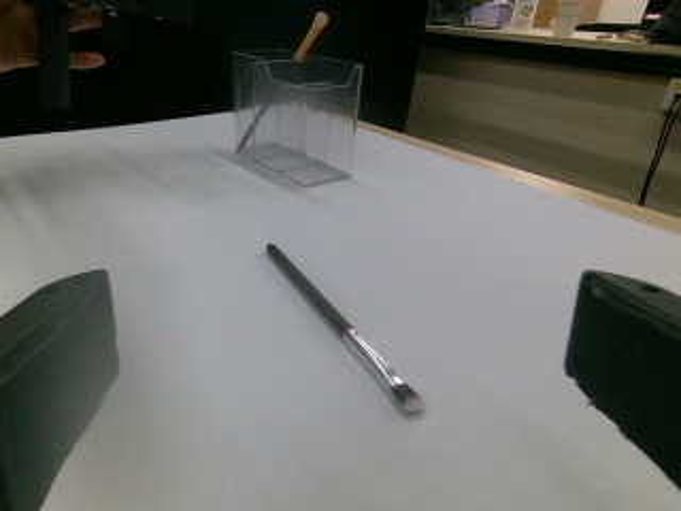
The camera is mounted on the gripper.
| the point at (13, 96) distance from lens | 69 cm |
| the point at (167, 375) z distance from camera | 20 cm |
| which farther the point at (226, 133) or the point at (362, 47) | The point at (362, 47) |
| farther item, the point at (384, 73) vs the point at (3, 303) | The point at (384, 73) |
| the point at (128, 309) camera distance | 24 cm |
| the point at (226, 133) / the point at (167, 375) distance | 41 cm |
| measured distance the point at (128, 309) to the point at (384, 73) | 119 cm |
